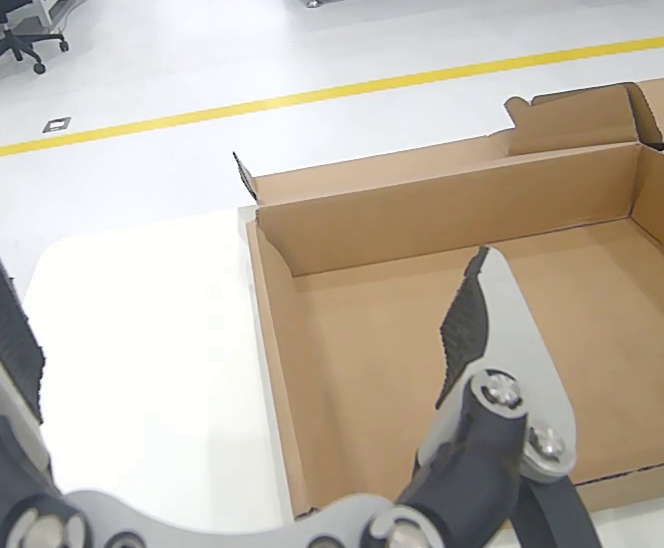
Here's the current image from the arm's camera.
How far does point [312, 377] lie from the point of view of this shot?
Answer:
318 millimetres
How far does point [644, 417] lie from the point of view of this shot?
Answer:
324 millimetres
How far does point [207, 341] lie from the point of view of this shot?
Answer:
375 millimetres
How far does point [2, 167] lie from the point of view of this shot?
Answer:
1795 millimetres
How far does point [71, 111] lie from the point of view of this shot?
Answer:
2107 millimetres
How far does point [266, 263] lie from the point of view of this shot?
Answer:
340 millimetres
